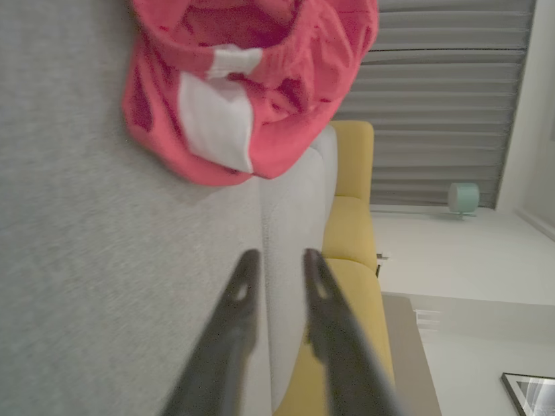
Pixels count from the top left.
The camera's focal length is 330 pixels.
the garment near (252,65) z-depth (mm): 151
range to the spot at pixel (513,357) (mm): 1780
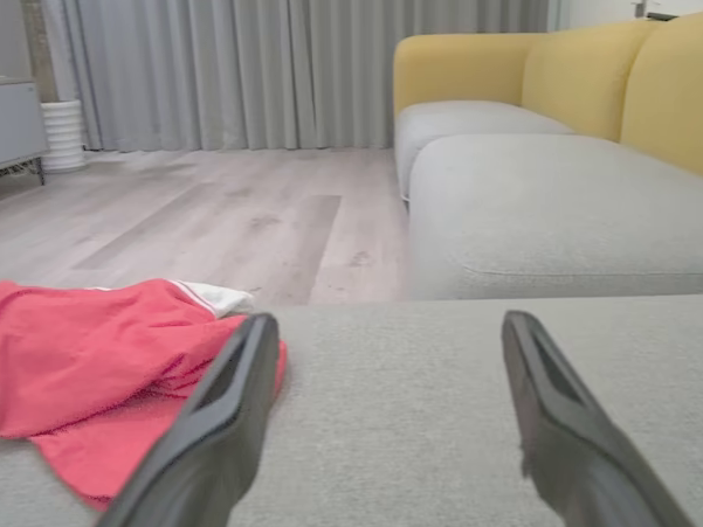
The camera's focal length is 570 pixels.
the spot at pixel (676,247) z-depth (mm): 661
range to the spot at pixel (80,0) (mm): 3616
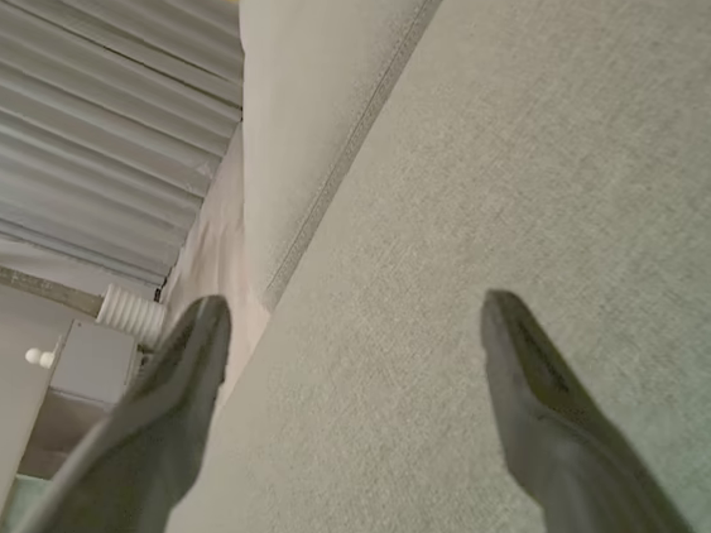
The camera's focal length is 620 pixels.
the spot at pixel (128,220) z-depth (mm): 3999
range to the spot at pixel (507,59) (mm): 254
